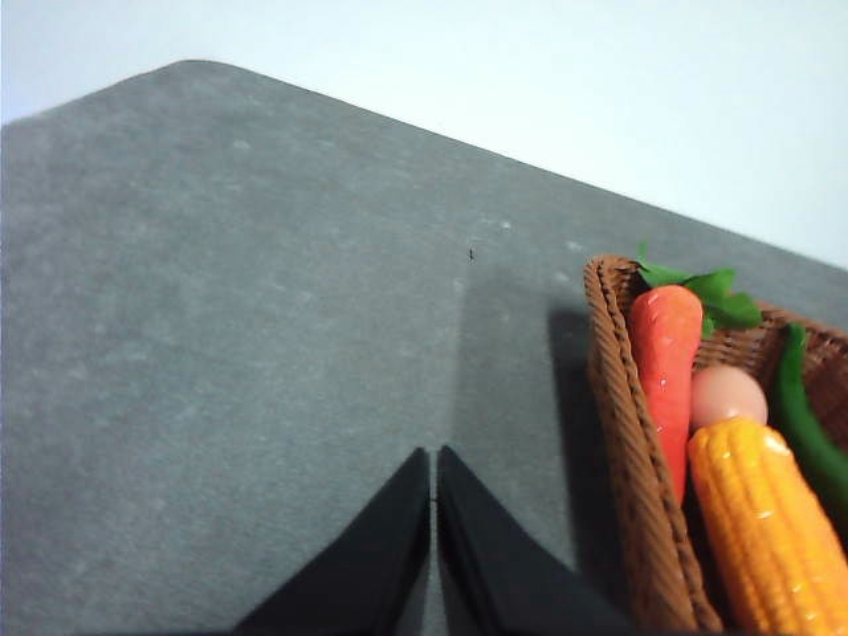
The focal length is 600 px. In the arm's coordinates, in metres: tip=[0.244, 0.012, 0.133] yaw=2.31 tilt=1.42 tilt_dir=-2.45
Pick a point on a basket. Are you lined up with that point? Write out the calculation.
Basket: at (636, 492)
Spot straight below the gripper: below the image
Gap right in the image ~ 0.096 m
Gap up in the image ~ 0.071 m
Image right, in the arm's axes = (cos(yaw), sin(yaw)) = (cos(2.31), sin(2.31)) = (-0.674, 0.739)
Image up, in the arm's axes = (-sin(yaw), cos(yaw)) = (-0.739, -0.674)
Move = gap right * image right + gap up * image up = 0.096 * (-0.674, 0.739) + 0.071 * (-0.739, -0.674) = (-0.117, 0.023) m
Goal = tip + move = (0.244, 0.012) + (-0.117, 0.023) = (0.127, 0.035) m
Length of the move = sqrt((-0.117)**2 + 0.023**2) = 0.119 m
Lined up (within 0.02 m)? 0.119 >= 0.02, so no
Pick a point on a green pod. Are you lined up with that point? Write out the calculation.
Green pod: at (811, 424)
Spot straight below the gripper: below the image
Gap right in the image ~ 0.251 m
Gap up in the image ~ 0.181 m
Image right, in the arm's axes = (cos(yaw), sin(yaw)) = (cos(2.31), sin(2.31)) = (-0.674, 0.739)
Image up, in the arm's axes = (-sin(yaw), cos(yaw)) = (-0.739, -0.674)
Move = gap right * image right + gap up * image up = 0.251 * (-0.674, 0.739) + 0.181 * (-0.739, -0.674) = (-0.303, 0.063) m
Goal = tip + move = (0.244, 0.012) + (-0.303, 0.063) = (-0.059, 0.075) m
Length of the move = sqrt((-0.303)**2 + 0.063**2) = 0.309 m
Lined up (within 0.02 m)? 0.309 >= 0.02, so no
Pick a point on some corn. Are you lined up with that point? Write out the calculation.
Corn: at (769, 531)
Spot straight below the gripper: below the image
Gap right in the image ~ 0.157 m
Gap up in the image ~ 0.073 m
Image right, in the arm's axes = (cos(yaw), sin(yaw)) = (cos(2.31), sin(2.31)) = (-0.674, 0.739)
Image up, in the arm's axes = (-sin(yaw), cos(yaw)) = (-0.739, -0.674)
Move = gap right * image right + gap up * image up = 0.157 * (-0.674, 0.739) + 0.073 * (-0.739, -0.674) = (-0.160, 0.067) m
Goal = tip + move = (0.244, 0.012) + (-0.160, 0.067) = (0.084, 0.079) m
Length of the move = sqrt((-0.160)**2 + 0.067**2) = 0.173 m
Lined up (within 0.02 m)? 0.173 >= 0.02, so no
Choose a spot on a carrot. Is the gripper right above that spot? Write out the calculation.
Carrot: at (665, 378)
Spot straight below the gripper: below the image
Gap right in the image ~ 0.145 m
Gap up in the image ~ 0.168 m
Image right, in the arm's axes = (cos(yaw), sin(yaw)) = (cos(2.31), sin(2.31)) = (-0.674, 0.739)
Image up, in the arm's axes = (-sin(yaw), cos(yaw)) = (-0.739, -0.674)
Move = gap right * image right + gap up * image up = 0.145 * (-0.674, 0.739) + 0.168 * (-0.739, -0.674) = (-0.222, -0.006) m
Goal = tip + move = (0.244, 0.012) + (-0.222, -0.006) = (0.022, 0.006) m
Length of the move = sqrt((-0.222)**2 + (-0.006)**2) = 0.222 m
Lined up (within 0.02 m)? 0.222 >= 0.02, so no
